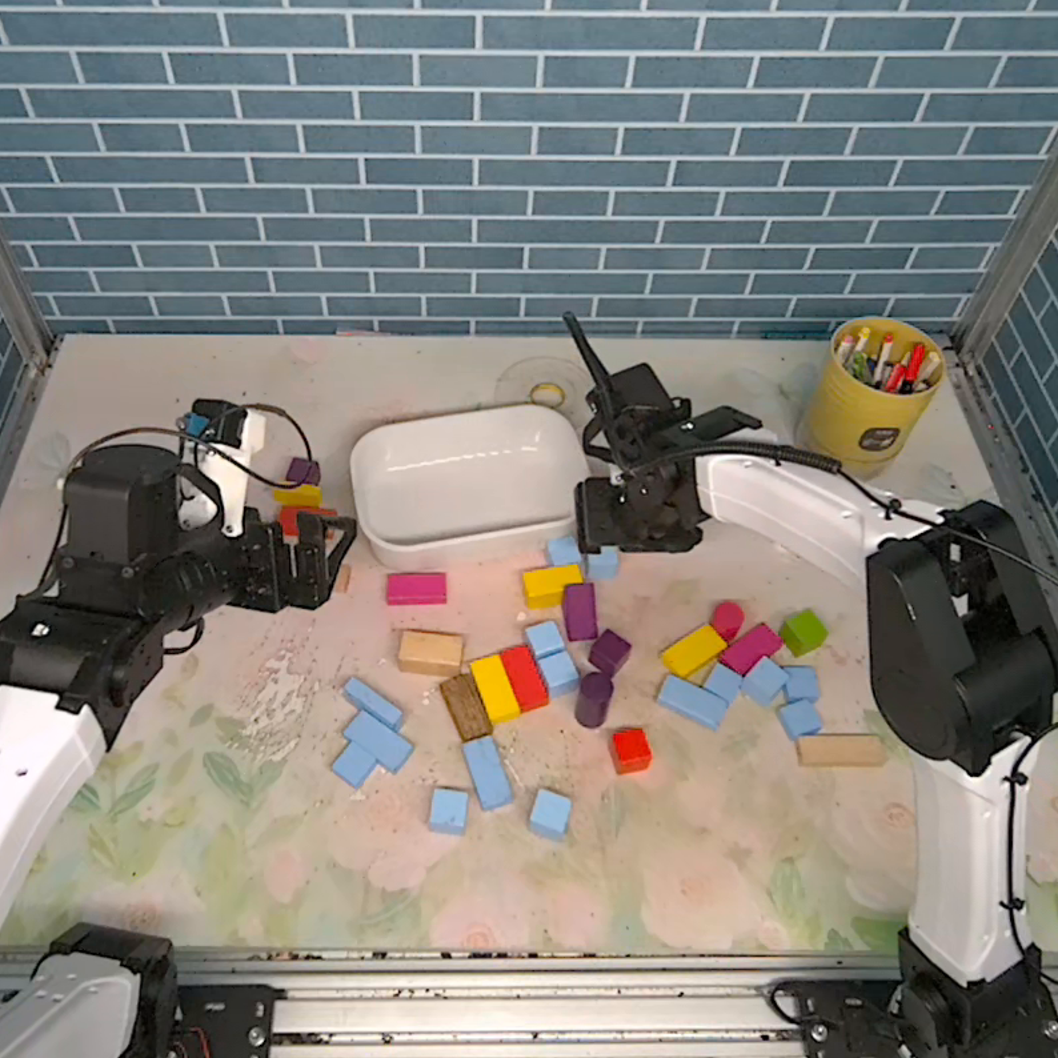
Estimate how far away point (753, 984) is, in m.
0.789
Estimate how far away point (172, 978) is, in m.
0.683
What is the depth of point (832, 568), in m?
0.610
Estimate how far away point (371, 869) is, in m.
0.837
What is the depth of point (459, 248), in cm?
116.3
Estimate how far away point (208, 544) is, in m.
0.665
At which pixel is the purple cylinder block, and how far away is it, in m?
(592, 705), 0.915 m
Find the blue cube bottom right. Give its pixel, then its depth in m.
(553, 814), 0.839 m
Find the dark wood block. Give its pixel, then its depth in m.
(465, 705), 0.917 m
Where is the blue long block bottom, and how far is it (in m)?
(493, 784), 0.875 m
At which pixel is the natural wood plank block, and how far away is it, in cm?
(820, 752), 89.7 cm
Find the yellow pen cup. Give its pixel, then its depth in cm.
(882, 373), 106.8 cm
